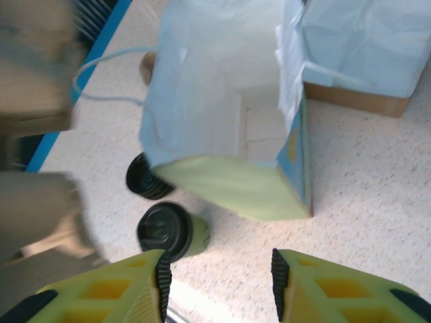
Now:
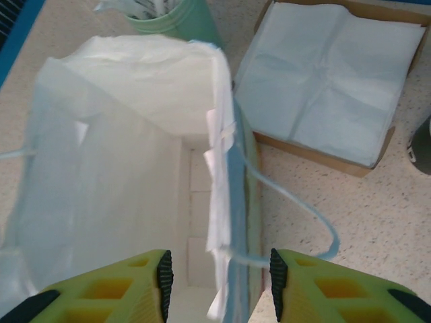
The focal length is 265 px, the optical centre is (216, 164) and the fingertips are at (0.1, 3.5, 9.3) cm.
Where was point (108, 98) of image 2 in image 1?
[198, 37]
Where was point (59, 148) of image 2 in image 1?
[171, 58]
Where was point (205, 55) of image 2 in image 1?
out of view
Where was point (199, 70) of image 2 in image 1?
[269, 7]
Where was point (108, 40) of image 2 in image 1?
out of view
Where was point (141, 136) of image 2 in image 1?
[215, 77]
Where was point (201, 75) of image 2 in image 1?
[270, 12]
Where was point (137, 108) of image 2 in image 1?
[215, 52]
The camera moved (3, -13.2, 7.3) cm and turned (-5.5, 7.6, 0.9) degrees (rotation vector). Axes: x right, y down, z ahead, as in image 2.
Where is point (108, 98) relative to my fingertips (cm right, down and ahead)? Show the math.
Same point in image 1: (198, 37)
Lens distortion: small
Corrected for the turn = (198, 37) rotated by (5.5, -7.6, -0.9) degrees = (158, 2)
Disparity in y = 2 - 98 = -96 px
Pixels from centre = 2 - 164 = -162 px
Depth = (focal length · move down - pixels from centre · move ahead) / disparity = (265 · (-13.2) - (-162) · 7.3) / (-96) = (-3498 - (-1182.6)) / (-96) = -2315.4 / (-96) = 24.1 cm
Right of the camera = (x - centre x) · depth / focal length = (108 - 216) · 24.1 / 265 = -9.8 cm
Down from the camera = (y - centre y) · depth / focal length = (98 - 164) · 24.1 / 265 = -6.0 cm
From the fingertips = (right, down, depth) - fingertips = (-9.8, -6.0, 24.1) - (0.1, 3.5, 9.3) = (-9.9, -9.5, 14.8) cm
Would the fingertips close on that exact spot? no
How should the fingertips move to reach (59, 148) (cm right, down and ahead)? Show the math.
Same point in image 1: (171, 58)
Lens distortion: small
Corrected for the turn = (171, 58) rotated by (5.5, -7.6, -0.9) degrees = (129, 24)
Disparity in y = 24 - 148 = -124 px
Pixels from centre = 24 - 164 = -140 px
Depth = (focal length · move down - pixels from centre · move ahead) / disparity = (265 · (-13.2) - (-140) · 7.3) / (-124) = (-3498 - (-1022)) / (-124) = -2476 / (-124) = 20.0 cm
Right of the camera ≈ -12.0 cm
Down from the camera ≈ -1.2 cm
From the fingertips = (right, down, depth) - fingertips = (-12.0, -1.2, 20.0) - (0.1, 3.5, 9.3) = (-12.1, -4.7, 10.7) cm
Would the fingertips close on that exact spot? no
